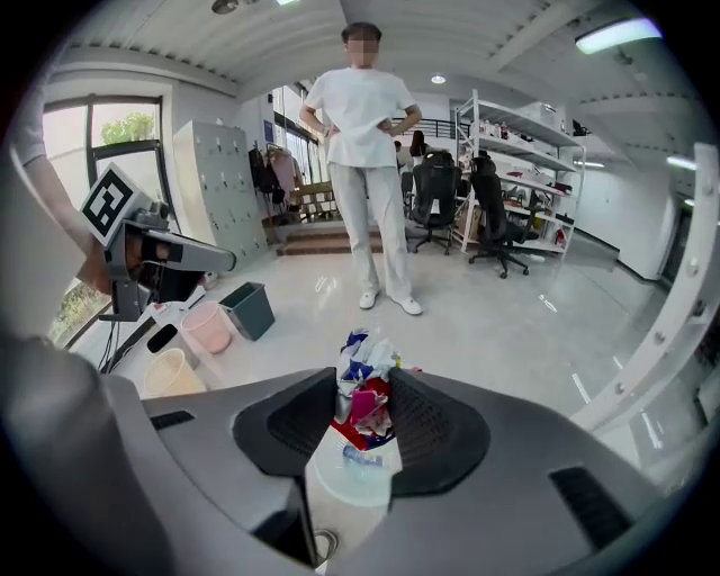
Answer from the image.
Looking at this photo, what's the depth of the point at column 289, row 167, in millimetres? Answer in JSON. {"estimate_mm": 2817}
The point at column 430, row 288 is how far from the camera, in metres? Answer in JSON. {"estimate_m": 1.353}
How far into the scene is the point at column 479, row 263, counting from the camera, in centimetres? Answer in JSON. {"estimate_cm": 171.3}
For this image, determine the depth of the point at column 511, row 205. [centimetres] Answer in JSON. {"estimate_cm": 167.9}
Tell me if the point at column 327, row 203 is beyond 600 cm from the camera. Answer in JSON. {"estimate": false}
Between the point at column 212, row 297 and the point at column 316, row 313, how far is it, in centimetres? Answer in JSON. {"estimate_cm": 128.1}
